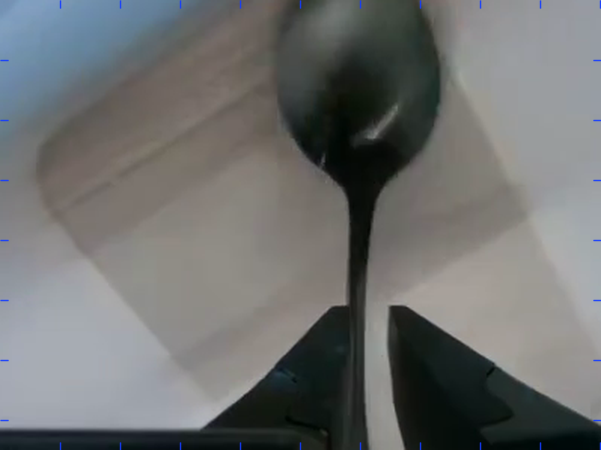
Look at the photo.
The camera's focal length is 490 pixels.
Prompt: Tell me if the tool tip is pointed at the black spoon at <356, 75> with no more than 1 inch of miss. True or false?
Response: false

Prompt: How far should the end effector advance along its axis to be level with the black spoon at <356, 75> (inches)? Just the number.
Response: 1.0

